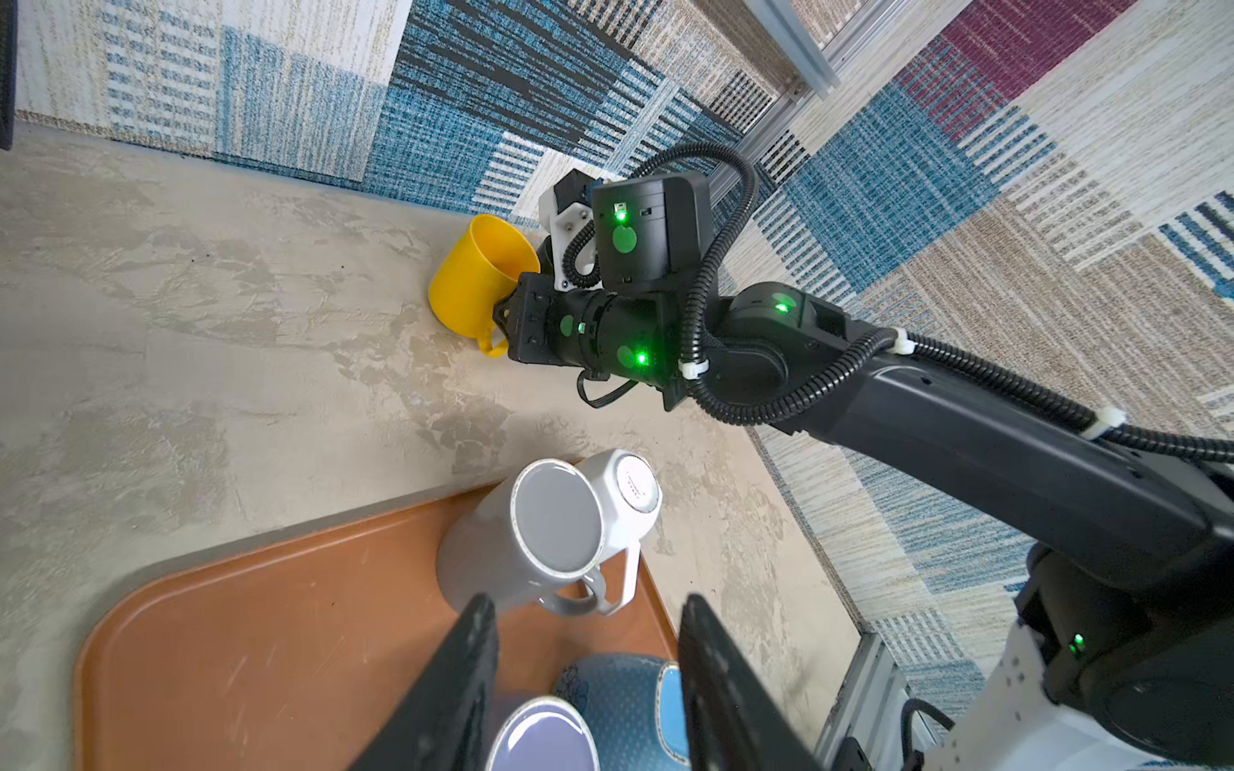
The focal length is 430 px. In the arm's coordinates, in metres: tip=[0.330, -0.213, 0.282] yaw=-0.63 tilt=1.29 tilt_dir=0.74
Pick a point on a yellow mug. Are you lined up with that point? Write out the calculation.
Yellow mug: at (477, 274)
Where the gripper would land, going straight down: (328, 742)
Gap right in the picture ≈ -0.010 m (as if seen from straight overhead; perspective puts the point's pixel right of the landing spot)
Gap up in the picture ≈ 0.321 m
Picture right, in the arm's axes = (cos(yaw), sin(yaw)) = (cos(-0.63), sin(-0.63)) = (0.808, -0.589)
Picture up, in the arm's axes = (-sin(yaw), cos(yaw)) = (0.589, 0.808)
Move = gap right × picture right + gap up × picture up = -0.010 × (0.808, -0.589) + 0.321 × (0.589, 0.808) = (0.181, 0.265) m
New position = tip + move = (0.330, -0.213) + (0.181, 0.265) = (0.511, 0.052) m
Distance to move = √(0.181² + 0.265²) = 0.321 m
Lined up (within 0.02 m)? 0.321 ≥ 0.02, so no
